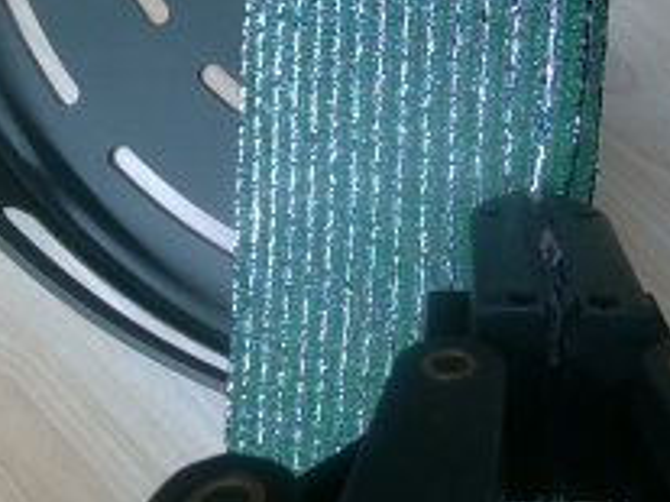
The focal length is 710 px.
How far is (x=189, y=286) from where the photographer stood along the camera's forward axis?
24.4cm

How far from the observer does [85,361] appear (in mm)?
255

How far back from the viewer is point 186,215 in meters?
0.24

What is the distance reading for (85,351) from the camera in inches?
10.03

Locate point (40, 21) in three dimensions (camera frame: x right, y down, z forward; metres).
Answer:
(-0.098, -0.079, 0.257)

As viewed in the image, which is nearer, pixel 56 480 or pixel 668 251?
pixel 668 251

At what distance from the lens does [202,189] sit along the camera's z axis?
0.801 ft

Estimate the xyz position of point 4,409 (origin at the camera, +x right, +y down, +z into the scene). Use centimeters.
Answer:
(-10.9, 5.3, 26.2)

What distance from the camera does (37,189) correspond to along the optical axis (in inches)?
10.03

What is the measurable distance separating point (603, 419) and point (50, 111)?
0.750 feet

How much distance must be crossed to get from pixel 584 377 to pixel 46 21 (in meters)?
0.24

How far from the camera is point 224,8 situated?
0.24 m

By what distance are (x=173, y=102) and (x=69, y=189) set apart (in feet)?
0.15

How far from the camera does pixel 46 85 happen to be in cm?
25.6

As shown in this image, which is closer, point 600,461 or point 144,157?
point 600,461

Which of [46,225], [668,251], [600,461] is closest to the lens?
[600,461]

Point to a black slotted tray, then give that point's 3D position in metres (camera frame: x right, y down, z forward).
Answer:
[82, 30], at (-0.084, -0.075, 0.254)

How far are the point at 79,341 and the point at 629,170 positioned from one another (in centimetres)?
19.1
